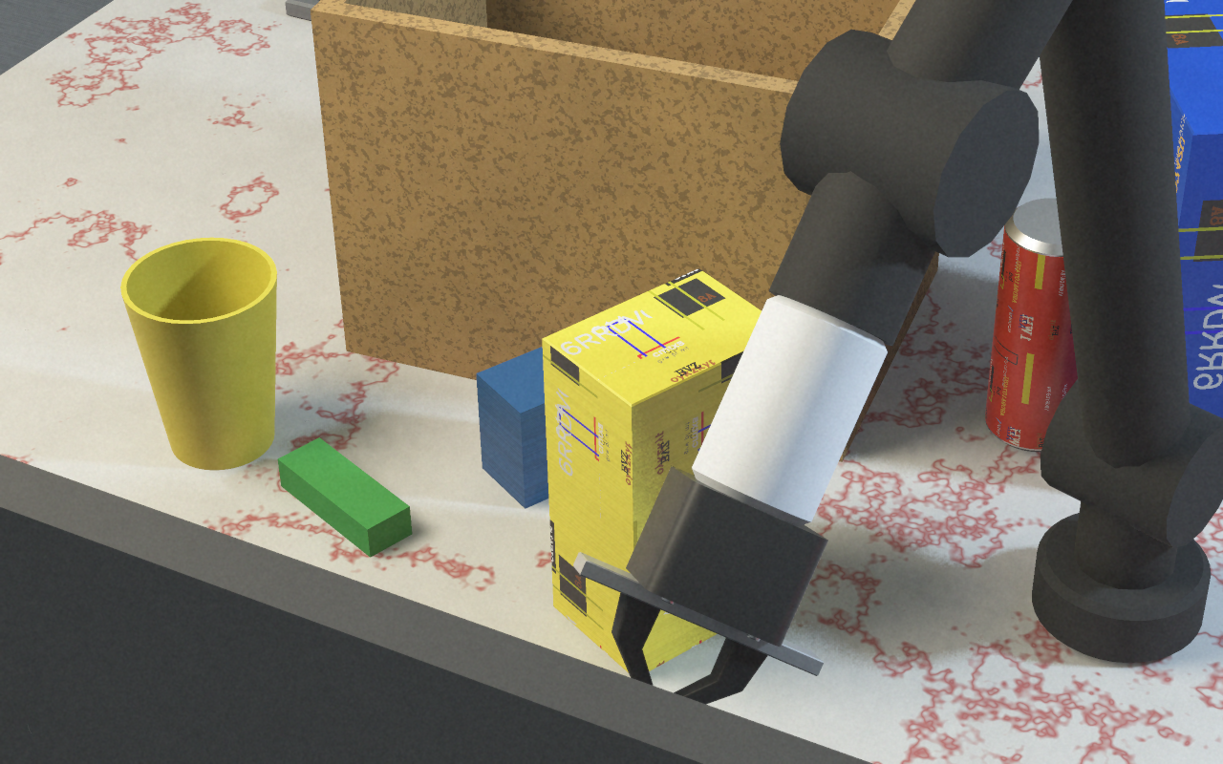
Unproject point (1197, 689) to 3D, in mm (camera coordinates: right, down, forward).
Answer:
(280, 147, 1083)

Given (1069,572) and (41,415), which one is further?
(41,415)

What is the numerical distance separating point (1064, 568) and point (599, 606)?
0.744ft

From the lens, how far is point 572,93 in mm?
1157

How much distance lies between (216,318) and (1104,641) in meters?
0.47

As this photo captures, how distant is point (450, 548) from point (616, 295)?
165 mm

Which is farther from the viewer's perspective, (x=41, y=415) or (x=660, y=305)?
(x=41, y=415)

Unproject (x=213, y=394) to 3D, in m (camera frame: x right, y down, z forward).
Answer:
(-0.209, 0.007, 1.194)

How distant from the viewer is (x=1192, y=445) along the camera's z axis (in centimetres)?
103.0

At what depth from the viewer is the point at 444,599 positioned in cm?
114.4

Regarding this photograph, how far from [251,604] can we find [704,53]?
0.75m

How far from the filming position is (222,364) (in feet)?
3.88

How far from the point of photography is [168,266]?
1.22m

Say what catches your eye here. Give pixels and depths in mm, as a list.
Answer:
- can (1030, 329): 1183 mm

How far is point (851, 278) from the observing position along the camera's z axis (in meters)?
0.80

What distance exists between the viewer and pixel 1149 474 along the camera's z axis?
1.03m

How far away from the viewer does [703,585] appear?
79.8 centimetres

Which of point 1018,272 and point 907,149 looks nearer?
point 907,149
